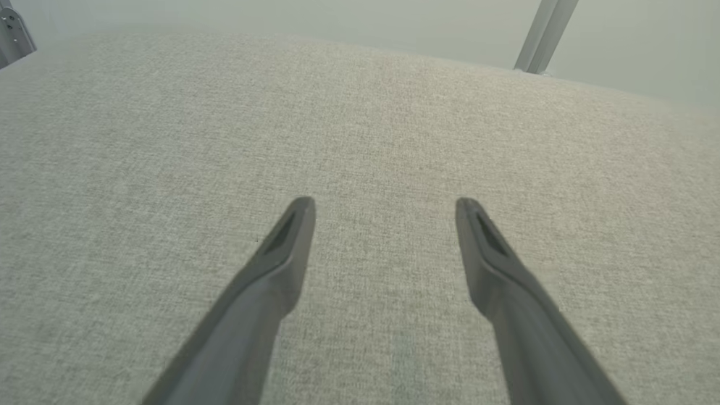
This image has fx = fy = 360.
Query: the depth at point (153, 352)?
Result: roughly 12.9 cm
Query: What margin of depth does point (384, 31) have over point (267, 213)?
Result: roughly 43.0 cm
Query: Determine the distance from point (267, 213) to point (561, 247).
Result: roughly 14.7 cm
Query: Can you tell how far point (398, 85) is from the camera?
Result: roughly 27.7 cm
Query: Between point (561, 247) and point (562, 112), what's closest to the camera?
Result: point (561, 247)
